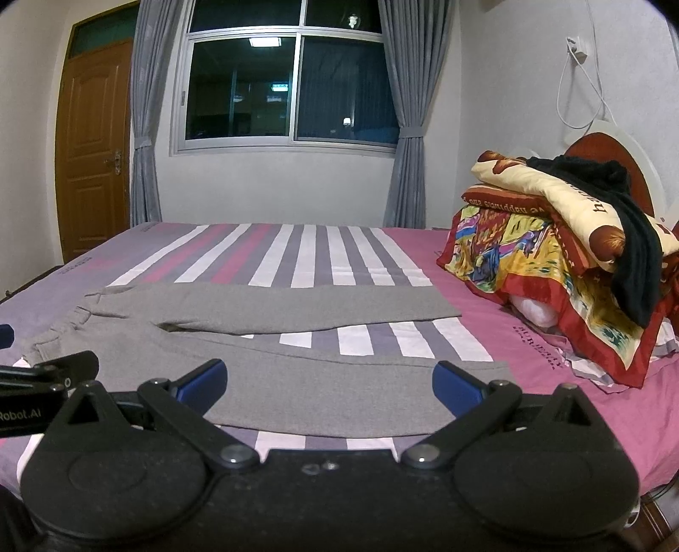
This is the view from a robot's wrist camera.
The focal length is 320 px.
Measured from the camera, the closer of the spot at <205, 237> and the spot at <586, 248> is the spot at <586, 248>.
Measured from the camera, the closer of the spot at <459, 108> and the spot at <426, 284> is the spot at <426, 284>.
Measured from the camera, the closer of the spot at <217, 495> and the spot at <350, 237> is the spot at <217, 495>.
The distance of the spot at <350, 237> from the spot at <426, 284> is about 54 centimeters.
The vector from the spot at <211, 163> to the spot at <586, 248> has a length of 215 centimeters.
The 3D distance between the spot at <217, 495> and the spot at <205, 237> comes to 131 centimeters.
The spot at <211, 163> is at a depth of 193 centimeters.
